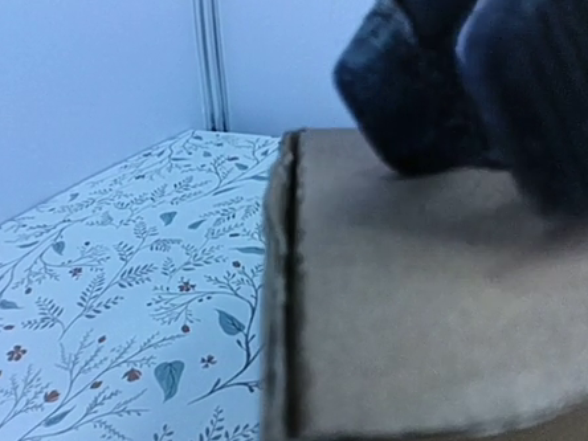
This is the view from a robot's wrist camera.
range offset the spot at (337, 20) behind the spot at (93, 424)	16 inches.
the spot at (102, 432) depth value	9 inches.
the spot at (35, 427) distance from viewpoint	9 inches.
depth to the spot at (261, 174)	21 inches.
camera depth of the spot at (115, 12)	22 inches.
